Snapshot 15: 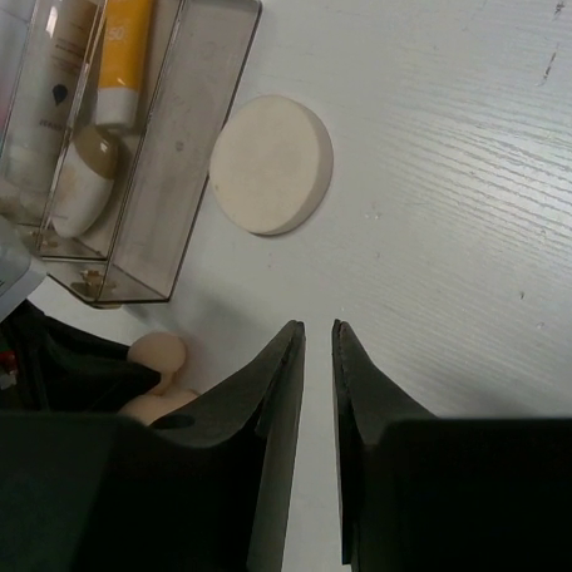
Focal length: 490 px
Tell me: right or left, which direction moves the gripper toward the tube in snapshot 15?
left
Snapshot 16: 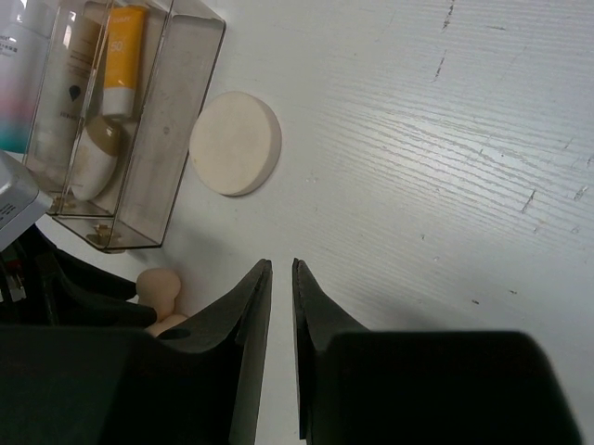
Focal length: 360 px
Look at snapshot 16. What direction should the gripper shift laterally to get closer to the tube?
left
